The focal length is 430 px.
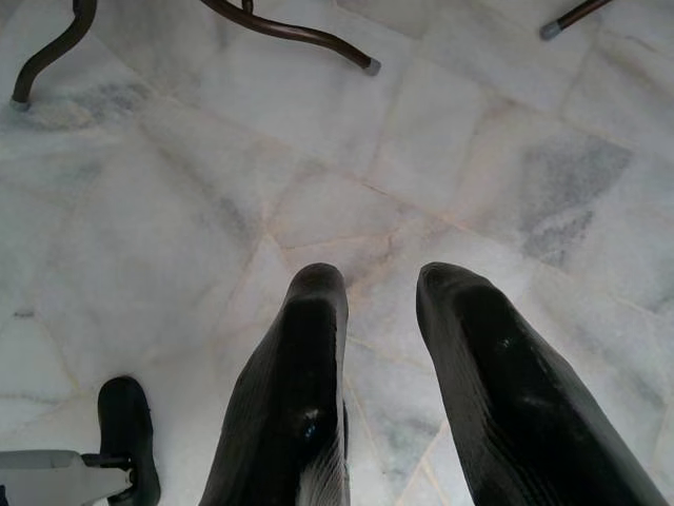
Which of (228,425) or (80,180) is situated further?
(80,180)

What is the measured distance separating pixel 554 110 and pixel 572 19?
0.562 ft

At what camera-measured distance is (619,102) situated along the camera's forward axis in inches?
29.80

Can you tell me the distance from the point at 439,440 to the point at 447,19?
73.2cm

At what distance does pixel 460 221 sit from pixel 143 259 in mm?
520

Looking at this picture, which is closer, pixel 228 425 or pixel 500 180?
pixel 228 425

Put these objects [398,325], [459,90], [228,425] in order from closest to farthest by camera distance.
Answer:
1. [228,425]
2. [398,325]
3. [459,90]

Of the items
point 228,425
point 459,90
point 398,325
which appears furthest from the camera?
point 459,90

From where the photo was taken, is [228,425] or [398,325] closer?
[228,425]

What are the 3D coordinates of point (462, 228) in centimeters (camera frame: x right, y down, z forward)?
(20.6, -3.3, 69.8)

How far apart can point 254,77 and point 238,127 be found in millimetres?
102

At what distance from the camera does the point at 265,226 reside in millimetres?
703

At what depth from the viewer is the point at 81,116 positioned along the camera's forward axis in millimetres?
756

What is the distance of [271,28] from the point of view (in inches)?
25.96

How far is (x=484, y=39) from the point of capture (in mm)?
788

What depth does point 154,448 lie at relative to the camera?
63.5cm

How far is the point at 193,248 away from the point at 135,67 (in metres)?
0.369

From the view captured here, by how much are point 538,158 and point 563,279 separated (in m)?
0.208

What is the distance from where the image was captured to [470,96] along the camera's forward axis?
29.65 inches

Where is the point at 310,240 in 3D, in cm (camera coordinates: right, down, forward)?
(-4.4, -1.3, 69.7)

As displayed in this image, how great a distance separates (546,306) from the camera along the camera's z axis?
67.4 centimetres

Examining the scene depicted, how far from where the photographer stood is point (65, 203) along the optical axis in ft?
2.349

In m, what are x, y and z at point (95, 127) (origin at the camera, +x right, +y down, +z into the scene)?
(-0.426, -0.214, 0.750)
